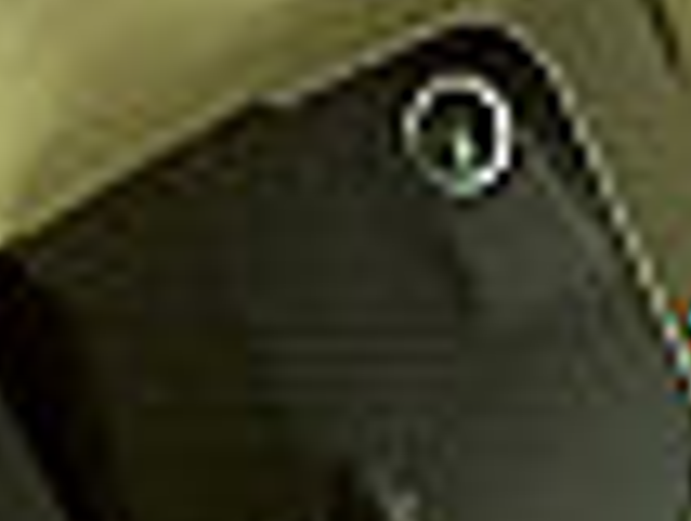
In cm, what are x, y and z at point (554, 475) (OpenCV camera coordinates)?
(10.5, 11.0, 59.1)

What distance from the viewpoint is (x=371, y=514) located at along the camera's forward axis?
2.117 ft

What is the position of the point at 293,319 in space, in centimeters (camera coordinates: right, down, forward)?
(-2.6, 3.2, 65.3)

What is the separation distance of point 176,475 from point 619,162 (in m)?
0.36

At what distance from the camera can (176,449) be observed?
2.498ft

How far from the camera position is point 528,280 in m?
0.58

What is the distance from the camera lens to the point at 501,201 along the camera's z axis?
1.903 feet

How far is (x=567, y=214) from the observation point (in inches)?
22.21

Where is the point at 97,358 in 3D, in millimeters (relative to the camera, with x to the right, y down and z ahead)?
(-150, 63, 788)

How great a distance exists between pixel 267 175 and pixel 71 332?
0.22 m

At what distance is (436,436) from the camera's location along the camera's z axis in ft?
2.04

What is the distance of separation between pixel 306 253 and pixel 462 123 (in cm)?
12.0

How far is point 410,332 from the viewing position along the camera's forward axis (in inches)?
24.32

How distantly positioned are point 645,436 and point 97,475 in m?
0.38

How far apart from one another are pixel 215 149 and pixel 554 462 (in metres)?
0.24

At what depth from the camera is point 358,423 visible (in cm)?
64.4

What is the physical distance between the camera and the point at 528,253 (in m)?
0.58
